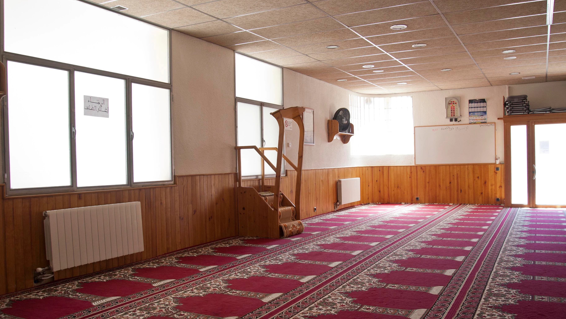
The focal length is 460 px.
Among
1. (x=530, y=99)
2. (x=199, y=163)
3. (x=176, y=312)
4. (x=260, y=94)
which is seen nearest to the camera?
(x=176, y=312)

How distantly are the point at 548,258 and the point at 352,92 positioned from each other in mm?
7430

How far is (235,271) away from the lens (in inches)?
195

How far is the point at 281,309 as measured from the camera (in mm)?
3651

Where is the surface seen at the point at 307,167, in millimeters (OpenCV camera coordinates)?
(508, 172, 9555)

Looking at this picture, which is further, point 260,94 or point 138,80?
point 260,94

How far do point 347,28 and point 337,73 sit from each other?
3.29 m

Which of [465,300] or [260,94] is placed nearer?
[465,300]

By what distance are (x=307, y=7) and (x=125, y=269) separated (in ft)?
12.0

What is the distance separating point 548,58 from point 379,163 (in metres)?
5.36

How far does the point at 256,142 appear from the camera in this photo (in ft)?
26.5

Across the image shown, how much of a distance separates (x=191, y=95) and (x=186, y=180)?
3.95 ft

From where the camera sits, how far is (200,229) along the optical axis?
21.8ft

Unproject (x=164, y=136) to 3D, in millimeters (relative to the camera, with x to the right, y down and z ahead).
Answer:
(-1573, -302, 6153)

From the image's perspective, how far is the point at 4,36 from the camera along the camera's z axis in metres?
4.38

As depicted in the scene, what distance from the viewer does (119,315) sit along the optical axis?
11.9 feet

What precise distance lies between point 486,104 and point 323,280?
8.74 meters

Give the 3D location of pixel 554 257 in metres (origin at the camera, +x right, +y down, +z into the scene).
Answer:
(3.11, 1.13, 5.20)

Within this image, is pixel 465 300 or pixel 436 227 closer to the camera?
pixel 465 300

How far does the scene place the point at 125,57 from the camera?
5.68 metres

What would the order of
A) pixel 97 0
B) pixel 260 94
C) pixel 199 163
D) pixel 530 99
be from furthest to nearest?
pixel 530 99, pixel 260 94, pixel 199 163, pixel 97 0

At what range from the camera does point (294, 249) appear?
6108mm

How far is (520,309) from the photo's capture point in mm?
3444
